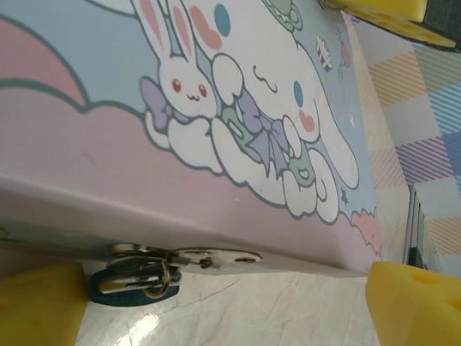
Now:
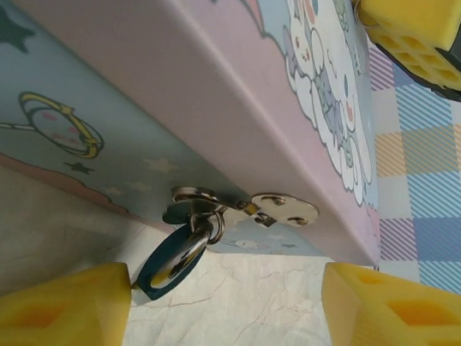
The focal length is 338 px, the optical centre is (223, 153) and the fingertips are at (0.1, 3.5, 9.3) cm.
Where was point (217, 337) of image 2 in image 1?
[253, 310]
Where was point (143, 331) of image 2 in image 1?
[182, 328]
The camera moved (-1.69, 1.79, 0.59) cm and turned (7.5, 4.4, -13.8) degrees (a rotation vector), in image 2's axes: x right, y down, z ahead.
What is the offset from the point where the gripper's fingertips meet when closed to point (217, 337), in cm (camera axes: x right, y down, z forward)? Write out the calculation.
Match in image 1: (253, 310)
Lens distortion: small
Without the rotation = (253, 310) rotated by (-7.5, -4.4, 13.8) degrees = (182, 367)
Parallax in x = 182 - 217 = -35 px
Pixels from centre = 182 - 223 = -41 px
Depth = (focal length · move right - pixels from centre · move ahead) / parallax = (338 · (-1.69) - (-41) · 0.59) / (-35) = (-571.22 - (-24.19)) / (-35) = -547.03 / (-35) = 15.6 cm
Right of the camera = (x - centre x) · depth / focal length = (217 - 223) · 15.6 / 338 = -0.3 cm
Down from the camera = (y - centre y) · depth / focal length = (337 - 153) · 15.6 / 338 = 8.5 cm
Offset = (right, down, depth) - fingertips = (-0.3, 8.5, 15.6) - (0.1, 3.5, 9.3) = (-0.4, 5.0, 6.3) cm
If I closed now, would that point be between the fingertips? no
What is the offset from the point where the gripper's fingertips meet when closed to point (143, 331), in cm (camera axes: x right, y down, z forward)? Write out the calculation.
Match in image 1: (182, 328)
Lens distortion: small
Without the rotation = (182, 328) rotated by (-7.5, -4.4, 13.8) degrees = (101, 372)
Parallax in x = 101 - 143 = -42 px
Pixels from centre = 101 - 223 = -122 px
Depth = (focal length · move right - pixels from centre · move ahead) / parallax = (338 · (-1.69) - (-122) · 0.59) / (-42) = (-571.22 - (-71.98)) / (-42) = -499.24 / (-42) = 11.9 cm
Right of the camera ≈ -2.9 cm
Down from the camera ≈ 6.4 cm
Offset = (right, down, depth) - fingertips = (-2.9, 6.4, 11.9) - (0.1, 3.5, 9.3) = (-3.0, 2.9, 2.6) cm
If I closed now, would that point be between the fingertips? no
